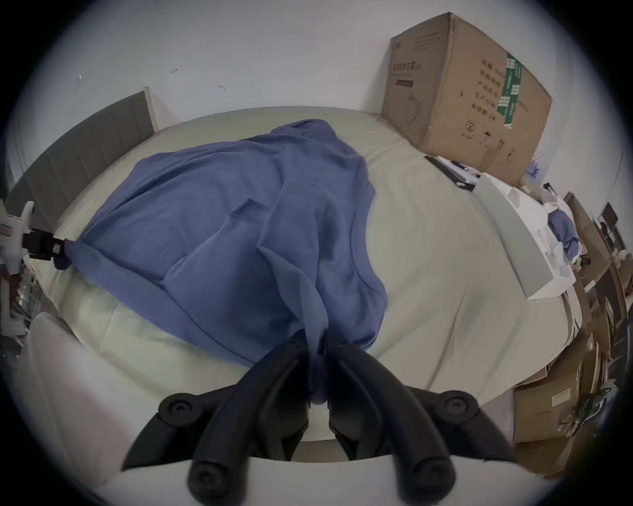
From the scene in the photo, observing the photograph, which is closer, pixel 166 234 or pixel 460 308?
pixel 460 308

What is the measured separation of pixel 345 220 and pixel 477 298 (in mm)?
190

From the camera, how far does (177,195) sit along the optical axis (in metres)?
0.23

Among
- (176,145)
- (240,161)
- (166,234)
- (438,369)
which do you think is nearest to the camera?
(438,369)

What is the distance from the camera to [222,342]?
128 mm

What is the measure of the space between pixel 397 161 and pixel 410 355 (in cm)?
38.6

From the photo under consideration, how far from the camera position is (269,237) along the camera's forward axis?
186mm

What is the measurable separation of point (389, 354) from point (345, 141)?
45.0cm

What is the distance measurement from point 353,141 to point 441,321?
435 millimetres

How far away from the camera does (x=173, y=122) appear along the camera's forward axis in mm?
820

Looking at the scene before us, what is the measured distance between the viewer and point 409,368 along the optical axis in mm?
125

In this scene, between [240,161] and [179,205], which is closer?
[179,205]

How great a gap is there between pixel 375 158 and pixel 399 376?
0.38 m

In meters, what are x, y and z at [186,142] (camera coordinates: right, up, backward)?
(-0.415, 0.354, -0.435)

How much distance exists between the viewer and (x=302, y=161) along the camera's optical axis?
0.29 meters

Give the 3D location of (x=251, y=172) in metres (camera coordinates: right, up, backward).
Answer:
(-0.103, 0.128, -0.269)

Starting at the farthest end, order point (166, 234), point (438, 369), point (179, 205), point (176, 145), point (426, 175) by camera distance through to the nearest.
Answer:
1. point (176, 145)
2. point (426, 175)
3. point (179, 205)
4. point (166, 234)
5. point (438, 369)

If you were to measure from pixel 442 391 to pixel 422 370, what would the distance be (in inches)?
1.23

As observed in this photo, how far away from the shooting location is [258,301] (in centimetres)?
15.1

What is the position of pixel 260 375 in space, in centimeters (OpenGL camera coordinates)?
(-2.2, -4.9, -6.4)

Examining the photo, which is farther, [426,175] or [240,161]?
[426,175]

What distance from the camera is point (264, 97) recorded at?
2.599ft

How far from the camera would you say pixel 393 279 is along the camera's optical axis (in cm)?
17.7
